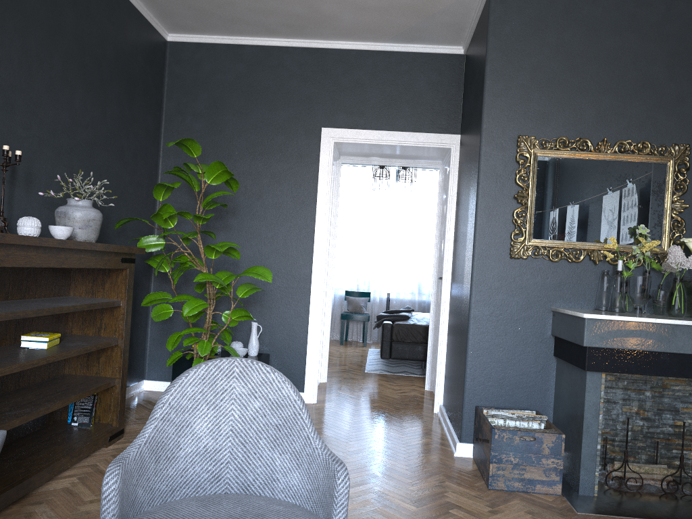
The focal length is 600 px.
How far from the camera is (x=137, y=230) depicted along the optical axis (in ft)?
15.5

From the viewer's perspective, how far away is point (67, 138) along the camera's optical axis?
11.8 ft

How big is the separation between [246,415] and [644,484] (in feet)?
8.46

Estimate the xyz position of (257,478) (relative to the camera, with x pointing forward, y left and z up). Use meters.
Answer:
(1.85, 0.28, -0.65)

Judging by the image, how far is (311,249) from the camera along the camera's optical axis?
498 centimetres

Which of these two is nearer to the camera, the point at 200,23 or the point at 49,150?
the point at 49,150

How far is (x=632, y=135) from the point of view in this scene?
12.2ft

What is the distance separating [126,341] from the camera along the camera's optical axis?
11.9ft

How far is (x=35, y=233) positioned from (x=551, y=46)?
10.4ft

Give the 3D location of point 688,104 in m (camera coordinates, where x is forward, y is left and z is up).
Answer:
(3.70, -2.11, 1.02)

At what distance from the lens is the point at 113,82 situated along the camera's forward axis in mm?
4141

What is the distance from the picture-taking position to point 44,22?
3.29 metres

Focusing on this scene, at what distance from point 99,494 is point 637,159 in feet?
11.6

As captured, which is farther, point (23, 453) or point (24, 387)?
point (24, 387)

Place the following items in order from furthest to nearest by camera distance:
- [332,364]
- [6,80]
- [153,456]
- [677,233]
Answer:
[332,364], [677,233], [6,80], [153,456]

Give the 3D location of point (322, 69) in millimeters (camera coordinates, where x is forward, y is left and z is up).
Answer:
(4982, 194, 1656)

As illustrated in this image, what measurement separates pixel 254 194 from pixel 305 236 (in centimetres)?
56

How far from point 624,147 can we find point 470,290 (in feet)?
4.21

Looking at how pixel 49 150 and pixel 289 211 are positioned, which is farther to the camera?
pixel 289 211

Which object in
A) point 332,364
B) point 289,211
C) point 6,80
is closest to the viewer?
point 6,80

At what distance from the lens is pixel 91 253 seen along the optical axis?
3.12m

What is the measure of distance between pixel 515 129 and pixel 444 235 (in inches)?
81.7

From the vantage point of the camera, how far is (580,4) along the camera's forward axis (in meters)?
3.74
